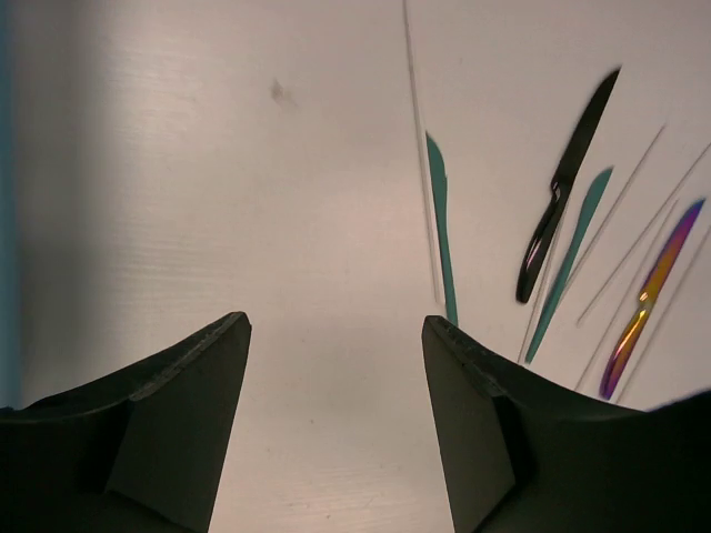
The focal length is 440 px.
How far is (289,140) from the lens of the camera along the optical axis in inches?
11.74

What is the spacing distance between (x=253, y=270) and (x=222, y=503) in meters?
0.18

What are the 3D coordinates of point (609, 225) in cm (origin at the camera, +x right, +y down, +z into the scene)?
(22.7, -4.2, 37.8)

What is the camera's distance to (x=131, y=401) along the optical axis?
0.243ft

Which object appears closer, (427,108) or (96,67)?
(96,67)

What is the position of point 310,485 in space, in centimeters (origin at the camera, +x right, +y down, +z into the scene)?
(-3.3, 17.1, 34.8)

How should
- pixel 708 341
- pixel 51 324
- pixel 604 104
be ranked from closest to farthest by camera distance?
pixel 51 324
pixel 604 104
pixel 708 341

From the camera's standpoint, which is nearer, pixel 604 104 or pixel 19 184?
pixel 19 184

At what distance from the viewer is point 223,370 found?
124 mm

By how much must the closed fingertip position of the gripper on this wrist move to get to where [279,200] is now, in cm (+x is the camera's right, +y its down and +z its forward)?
(-4.5, -6.8, 15.4)

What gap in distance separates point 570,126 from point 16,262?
1.357 ft

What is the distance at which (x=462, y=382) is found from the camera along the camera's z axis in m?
0.10

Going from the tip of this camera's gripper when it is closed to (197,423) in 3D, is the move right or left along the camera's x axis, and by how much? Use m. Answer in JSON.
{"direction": "left", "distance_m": 0.031}

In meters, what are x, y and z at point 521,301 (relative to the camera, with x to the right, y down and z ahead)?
(0.145, 0.024, 0.368)

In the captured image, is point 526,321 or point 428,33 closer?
point 428,33

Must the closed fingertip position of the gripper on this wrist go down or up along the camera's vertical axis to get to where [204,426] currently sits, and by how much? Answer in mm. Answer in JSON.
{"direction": "down", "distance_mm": 22}

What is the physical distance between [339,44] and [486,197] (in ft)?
0.52

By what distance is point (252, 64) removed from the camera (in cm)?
28.4

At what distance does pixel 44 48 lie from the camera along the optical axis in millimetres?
254

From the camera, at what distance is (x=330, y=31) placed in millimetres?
293

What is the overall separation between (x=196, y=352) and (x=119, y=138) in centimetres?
22.6

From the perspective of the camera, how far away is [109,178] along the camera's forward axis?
274 millimetres

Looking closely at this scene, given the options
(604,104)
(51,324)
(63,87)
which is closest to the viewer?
(63,87)

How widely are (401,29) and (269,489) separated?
1.176 ft

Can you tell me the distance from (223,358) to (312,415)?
0.23 metres

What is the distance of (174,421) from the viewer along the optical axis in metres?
0.09

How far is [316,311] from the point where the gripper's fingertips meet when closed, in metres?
0.18
